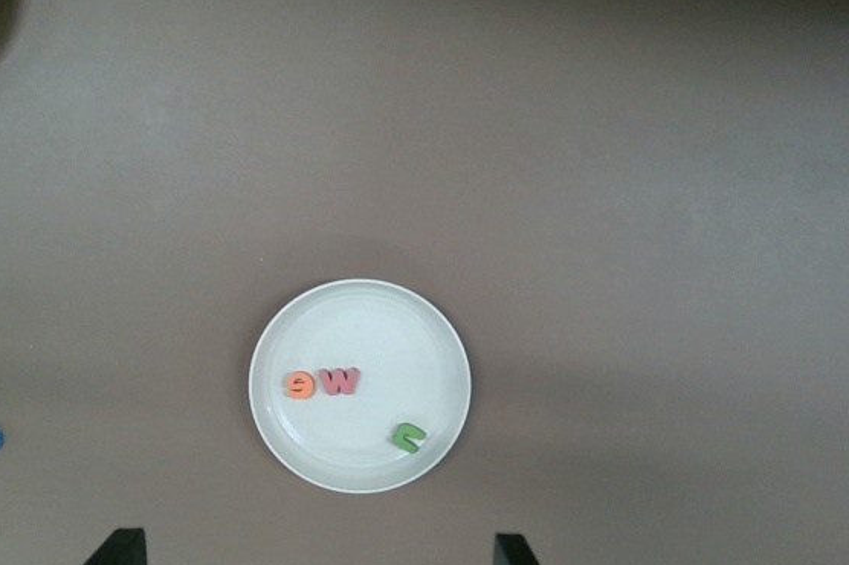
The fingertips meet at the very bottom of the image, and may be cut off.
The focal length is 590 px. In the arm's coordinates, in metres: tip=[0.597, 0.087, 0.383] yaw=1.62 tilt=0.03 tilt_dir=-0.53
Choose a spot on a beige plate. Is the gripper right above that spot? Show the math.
Beige plate: pixel (361, 321)
Spot straight below the gripper: (356, 336)
Error right in the picture ≈ 0.005 m
Error up in the picture ≈ 0.014 m
Picture right, in the arm's axes = (cos(yaw), sin(yaw)) = (cos(1.62), sin(1.62)) = (-0.049, 0.999)
Picture up, in the arm's axes = (-sin(yaw), cos(yaw)) = (-0.999, -0.049)
Move = error right * picture right + error up * picture up = 0.005 * (-0.049, 0.999) + 0.014 * (-0.999, -0.049) = (-0.014, 0.004) m
Goal = tip + move = (0.597, 0.087) + (-0.014, 0.004) = (0.583, 0.091) m
Distance to move = sqrt((-0.014)^2 + 0.004^2) = 0.015 m
Lined up (within 0.02 m)? 0.015 < 0.02, so yes
